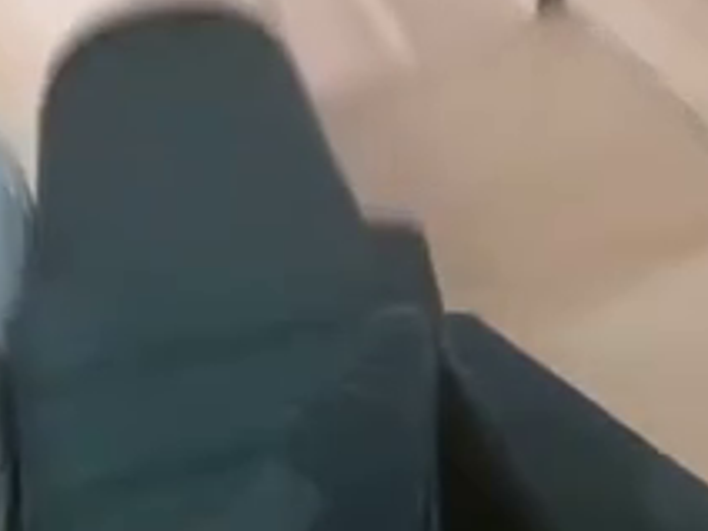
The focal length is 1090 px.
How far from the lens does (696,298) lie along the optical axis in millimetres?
273

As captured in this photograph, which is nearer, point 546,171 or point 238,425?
point 238,425

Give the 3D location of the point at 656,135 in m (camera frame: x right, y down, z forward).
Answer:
(0.087, -0.038, 0.312)

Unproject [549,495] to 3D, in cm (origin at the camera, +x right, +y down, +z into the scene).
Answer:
(1.2, 1.5, 7.0)

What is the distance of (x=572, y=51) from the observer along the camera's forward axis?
0.34m

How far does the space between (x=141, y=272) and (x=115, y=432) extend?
0.04m

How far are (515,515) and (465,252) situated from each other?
21.4cm

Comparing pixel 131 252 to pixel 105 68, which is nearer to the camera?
pixel 131 252

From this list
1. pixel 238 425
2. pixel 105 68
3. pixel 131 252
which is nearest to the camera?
pixel 238 425

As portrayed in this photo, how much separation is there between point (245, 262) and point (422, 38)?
0.19 meters

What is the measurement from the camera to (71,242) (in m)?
0.25

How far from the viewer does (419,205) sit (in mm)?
301

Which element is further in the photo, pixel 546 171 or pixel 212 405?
pixel 546 171

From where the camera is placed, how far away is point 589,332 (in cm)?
26.9

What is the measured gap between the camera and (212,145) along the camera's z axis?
0.27 metres

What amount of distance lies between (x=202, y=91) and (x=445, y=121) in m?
0.08

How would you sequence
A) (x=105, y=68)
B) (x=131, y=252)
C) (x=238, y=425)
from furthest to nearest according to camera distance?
(x=105, y=68)
(x=131, y=252)
(x=238, y=425)

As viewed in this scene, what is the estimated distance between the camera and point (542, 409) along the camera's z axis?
83mm

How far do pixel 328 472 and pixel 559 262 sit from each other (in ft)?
0.72

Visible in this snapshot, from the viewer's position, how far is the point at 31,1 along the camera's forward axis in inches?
16.98

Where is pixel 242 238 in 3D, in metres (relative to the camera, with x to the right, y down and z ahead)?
(-0.026, -0.006, 0.246)

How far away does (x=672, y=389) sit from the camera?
0.841 feet
